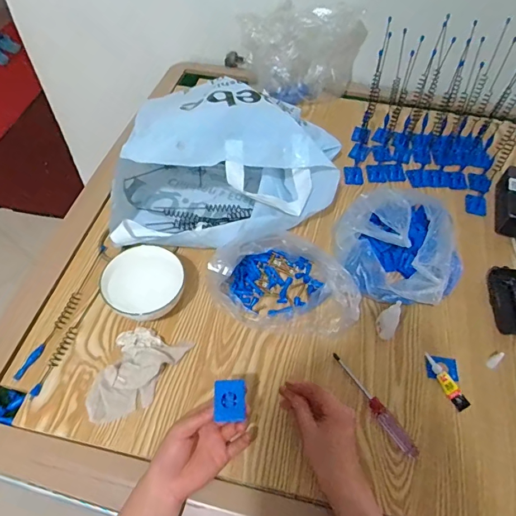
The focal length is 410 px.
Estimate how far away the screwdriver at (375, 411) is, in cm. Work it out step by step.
Edge pixels: (332, 355), (416, 456)
Actual size parallel to the image plane ~ 16.6 cm
Apparent size = sqrt((416 - 332)**2 + (456 - 355)**2) = 131 px
Depth = focal length * actual size / apparent size = 410 * 16.6 / 131 = 52.0 cm
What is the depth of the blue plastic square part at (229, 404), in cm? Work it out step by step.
Edge pixels: (229, 379), (229, 423)
Actual size parallel to the image plane ~ 4.9 cm
Apparent size = 423 - 379 = 44 px
Depth = focal length * actual size / apparent size = 410 * 4.9 / 44 = 45.7 cm
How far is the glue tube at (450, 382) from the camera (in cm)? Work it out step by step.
Edge pixels: (426, 353), (463, 410)
Actual size parallel to the image plane ~ 9.0 cm
Apparent size = sqrt((463 - 426)**2 + (410 - 353)**2) = 68 px
Depth = focal length * actual size / apparent size = 410 * 9.0 / 68 = 54.3 cm
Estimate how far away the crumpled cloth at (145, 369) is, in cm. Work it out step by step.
Edge pixels: (159, 335), (94, 423)
Actual size parallel to the image plane ~ 14.1 cm
Apparent size = sqrt((159 - 94)**2 + (423 - 335)**2) = 109 px
Depth = focal length * actual size / apparent size = 410 * 14.1 / 109 = 53.0 cm
